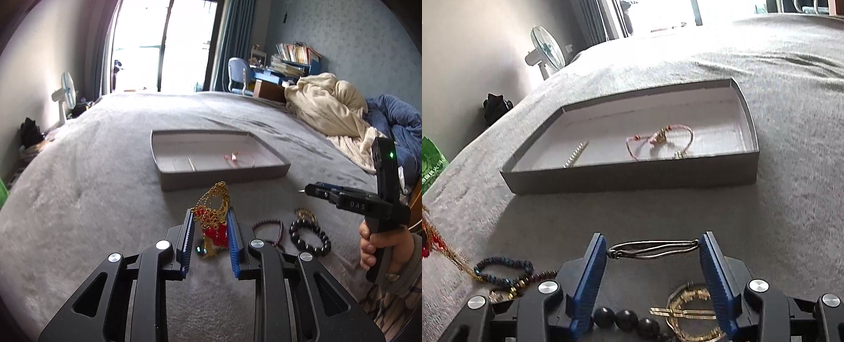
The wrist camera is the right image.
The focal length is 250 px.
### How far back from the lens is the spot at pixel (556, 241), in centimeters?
22.1 cm

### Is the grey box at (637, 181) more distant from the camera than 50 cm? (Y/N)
N

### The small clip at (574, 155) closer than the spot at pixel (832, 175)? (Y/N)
N

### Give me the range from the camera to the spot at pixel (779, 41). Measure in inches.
21.1 in

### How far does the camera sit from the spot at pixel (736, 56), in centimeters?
50.4 cm

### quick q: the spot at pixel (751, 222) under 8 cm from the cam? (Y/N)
N

